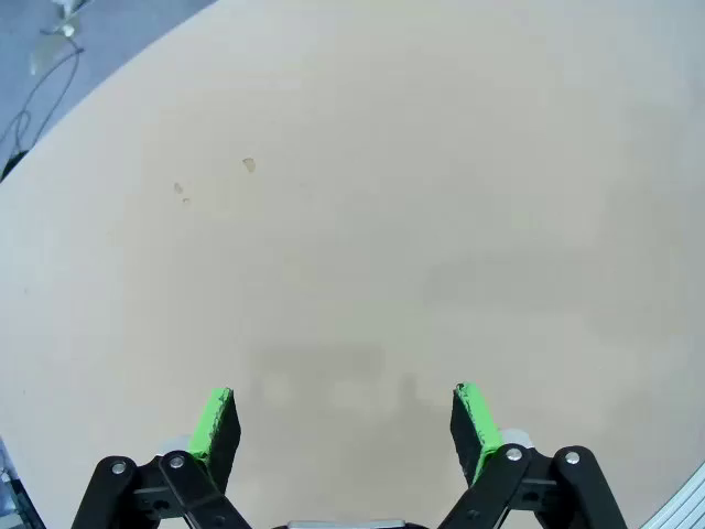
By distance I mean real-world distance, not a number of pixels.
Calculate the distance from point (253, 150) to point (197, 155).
4.8 centimeters

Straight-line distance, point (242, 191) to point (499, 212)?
18.2 centimeters

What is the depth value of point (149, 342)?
26.9 centimeters

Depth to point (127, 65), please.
30.7 centimeters

